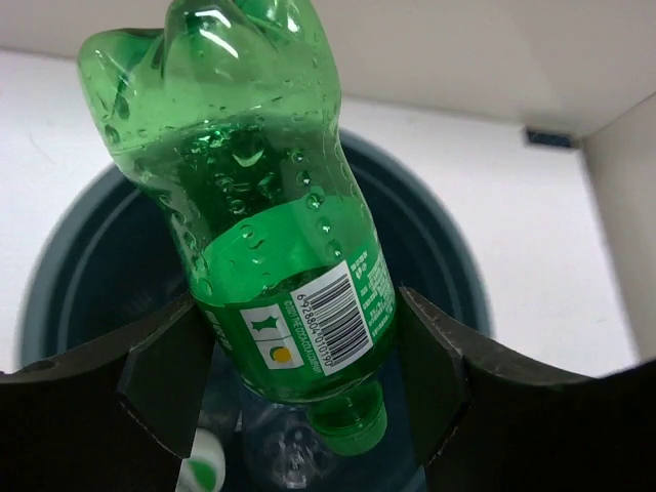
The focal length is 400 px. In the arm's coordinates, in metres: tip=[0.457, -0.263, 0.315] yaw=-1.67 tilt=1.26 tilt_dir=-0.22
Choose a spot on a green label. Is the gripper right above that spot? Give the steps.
Green label: pixel (305, 333)
Spot straight below the gripper: (305, 295)
Offset right in the picture ≈ -0.010 m
Offset up in the picture ≈ -0.019 m
Picture right, in the arm's axes = (cos(yaw), sin(yaw)) = (cos(-1.67), sin(-1.67)) = (-0.099, -0.995)
Picture up, in the arm's axes = (-sin(yaw), cos(yaw)) = (0.995, -0.099)
Move = offset right · picture right + offset up · picture up = -0.010 · (-0.099, -0.995) + (-0.019) · (0.995, -0.099) = (-0.018, 0.012) m
Target = tip + move = (0.457, -0.263) + (-0.018, 0.012) = (0.439, -0.251) m
Length of the move = √((-0.018)² + 0.012²) = 0.022 m
Lined up (within 0.02 m)? 0.022 ≥ 0.02, so no
